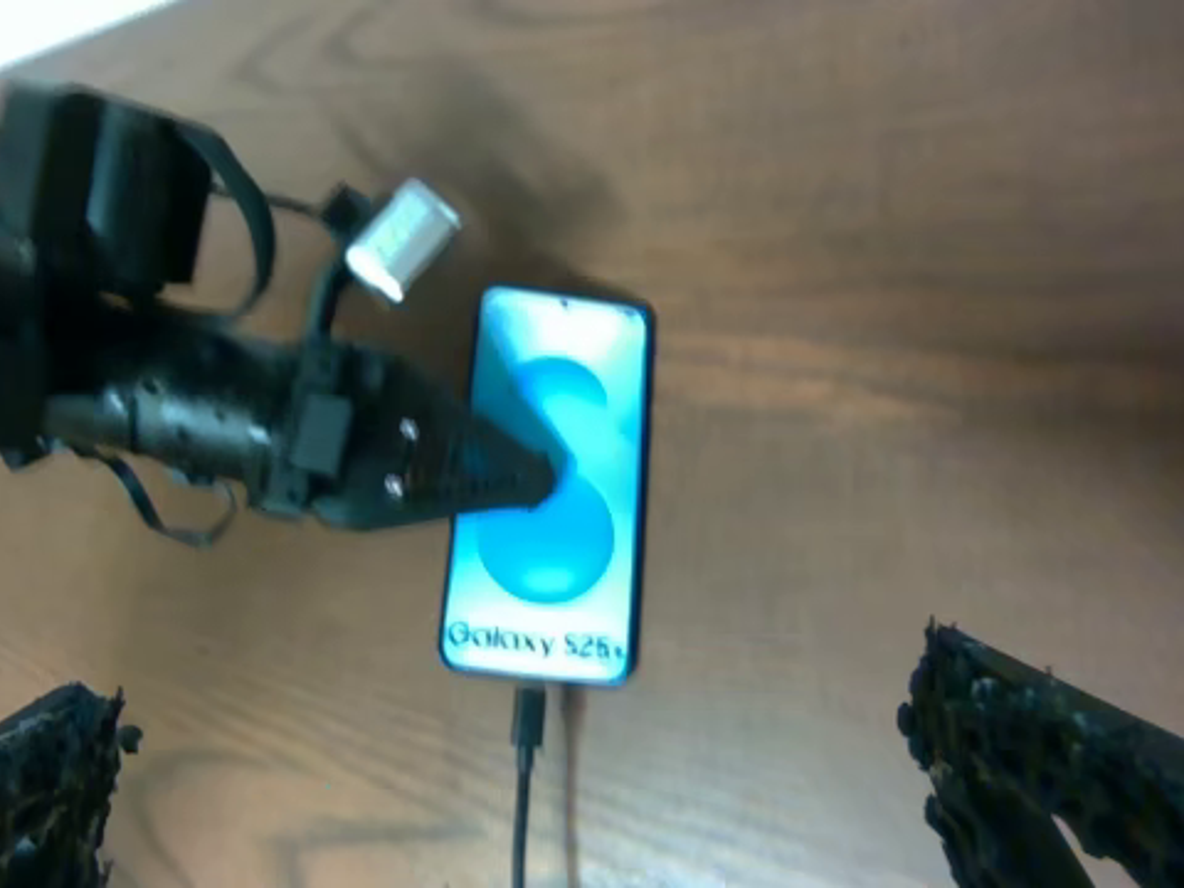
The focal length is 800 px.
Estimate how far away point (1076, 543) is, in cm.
25.4
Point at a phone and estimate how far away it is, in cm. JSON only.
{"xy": [541, 615], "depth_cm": 31.7}
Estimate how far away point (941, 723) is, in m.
0.084
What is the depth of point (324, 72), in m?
0.522
